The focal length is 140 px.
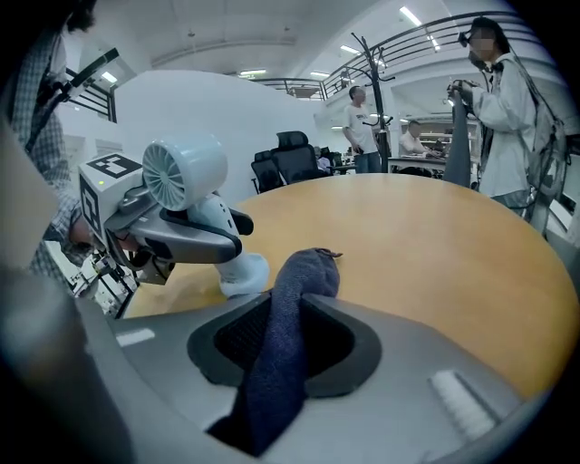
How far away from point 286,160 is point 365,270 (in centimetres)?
114.9

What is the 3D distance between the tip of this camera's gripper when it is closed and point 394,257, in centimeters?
14.5

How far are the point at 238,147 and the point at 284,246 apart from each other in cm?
244.0

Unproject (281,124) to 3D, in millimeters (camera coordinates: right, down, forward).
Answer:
(-176, -1949, 2217)

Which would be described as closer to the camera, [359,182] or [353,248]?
[353,248]

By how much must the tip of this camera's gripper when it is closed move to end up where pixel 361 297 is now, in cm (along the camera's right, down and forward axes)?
(7.6, 1.6, 1.1)

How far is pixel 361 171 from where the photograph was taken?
5.449ft

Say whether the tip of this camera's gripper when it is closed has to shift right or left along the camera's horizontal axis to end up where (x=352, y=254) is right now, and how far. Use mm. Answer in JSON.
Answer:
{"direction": "right", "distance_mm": 92}

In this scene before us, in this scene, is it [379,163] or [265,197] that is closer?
[265,197]

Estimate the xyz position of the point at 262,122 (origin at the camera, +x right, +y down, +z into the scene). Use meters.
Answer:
(-0.505, -1.874, 2.059)

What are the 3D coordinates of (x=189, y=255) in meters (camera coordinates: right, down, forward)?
(-0.076, 0.021, 0.088)

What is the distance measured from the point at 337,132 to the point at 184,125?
5060 millimetres

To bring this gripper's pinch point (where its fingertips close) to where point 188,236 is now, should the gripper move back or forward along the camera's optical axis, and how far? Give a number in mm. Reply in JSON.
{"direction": "back", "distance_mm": 20}

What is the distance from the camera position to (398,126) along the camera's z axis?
75.51 inches

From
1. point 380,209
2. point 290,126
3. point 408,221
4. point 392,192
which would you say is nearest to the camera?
point 408,221

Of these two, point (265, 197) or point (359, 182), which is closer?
point (359, 182)

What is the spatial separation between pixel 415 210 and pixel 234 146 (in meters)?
2.521

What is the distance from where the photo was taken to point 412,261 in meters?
0.131

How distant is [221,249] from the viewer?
0.309ft

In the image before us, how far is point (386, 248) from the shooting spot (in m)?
0.165

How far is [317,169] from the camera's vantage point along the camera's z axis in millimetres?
1246

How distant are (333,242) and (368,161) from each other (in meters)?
1.918

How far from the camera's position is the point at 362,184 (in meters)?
0.468

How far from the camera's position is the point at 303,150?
115.6 cm

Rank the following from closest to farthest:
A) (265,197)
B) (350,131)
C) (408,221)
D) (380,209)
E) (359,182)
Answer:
(408,221)
(380,209)
(359,182)
(265,197)
(350,131)

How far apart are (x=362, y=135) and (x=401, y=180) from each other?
4.968ft

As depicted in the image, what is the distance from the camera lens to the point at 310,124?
245.9 centimetres
